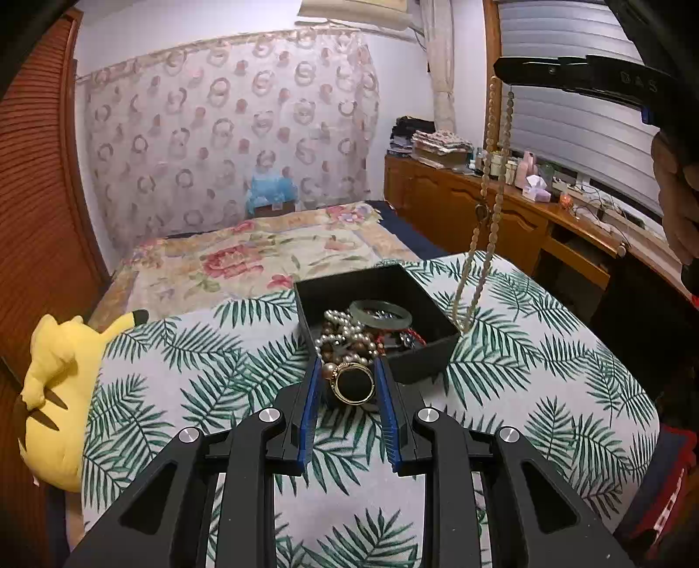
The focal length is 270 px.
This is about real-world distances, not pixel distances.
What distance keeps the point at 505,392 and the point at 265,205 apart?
1.922 m

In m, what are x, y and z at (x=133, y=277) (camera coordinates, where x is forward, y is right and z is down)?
(0.855, -0.898, -0.082)

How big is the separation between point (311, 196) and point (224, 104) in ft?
3.394

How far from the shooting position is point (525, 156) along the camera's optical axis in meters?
1.153

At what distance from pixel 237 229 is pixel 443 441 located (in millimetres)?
1391

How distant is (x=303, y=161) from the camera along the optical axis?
6.127 ft

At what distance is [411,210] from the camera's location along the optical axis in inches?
78.32

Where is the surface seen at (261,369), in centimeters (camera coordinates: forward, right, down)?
(26.0, -9.0, 7.5)

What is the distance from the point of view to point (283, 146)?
174.8 cm

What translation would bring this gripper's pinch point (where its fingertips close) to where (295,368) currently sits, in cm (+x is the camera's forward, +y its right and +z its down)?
(13.3, -5.5, 3.8)

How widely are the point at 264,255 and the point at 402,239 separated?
609mm

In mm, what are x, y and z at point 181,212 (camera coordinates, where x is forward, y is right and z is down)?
(1666, -1261, -642)

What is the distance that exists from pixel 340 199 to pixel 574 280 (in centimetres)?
182.6

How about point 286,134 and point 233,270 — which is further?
point 286,134

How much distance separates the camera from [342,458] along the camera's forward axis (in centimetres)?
19.1

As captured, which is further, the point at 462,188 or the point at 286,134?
the point at 286,134

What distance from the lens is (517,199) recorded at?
43.47 inches

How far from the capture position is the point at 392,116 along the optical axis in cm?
187.2

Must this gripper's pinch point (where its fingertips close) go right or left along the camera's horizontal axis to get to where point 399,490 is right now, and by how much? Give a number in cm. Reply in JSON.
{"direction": "right", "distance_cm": 4.0}

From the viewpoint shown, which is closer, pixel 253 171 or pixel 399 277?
pixel 399 277

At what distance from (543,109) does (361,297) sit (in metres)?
1.850

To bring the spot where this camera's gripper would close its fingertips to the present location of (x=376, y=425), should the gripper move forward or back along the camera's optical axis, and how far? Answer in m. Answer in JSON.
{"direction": "forward", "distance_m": 0.085}

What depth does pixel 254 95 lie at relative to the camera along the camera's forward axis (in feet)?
4.679

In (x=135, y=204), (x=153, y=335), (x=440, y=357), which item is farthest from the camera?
(x=135, y=204)

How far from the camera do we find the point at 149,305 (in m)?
0.746

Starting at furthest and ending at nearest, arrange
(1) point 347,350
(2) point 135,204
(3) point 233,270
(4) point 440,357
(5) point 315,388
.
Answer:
(2) point 135,204 > (3) point 233,270 > (1) point 347,350 > (4) point 440,357 > (5) point 315,388

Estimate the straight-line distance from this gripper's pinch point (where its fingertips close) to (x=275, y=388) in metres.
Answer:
0.143
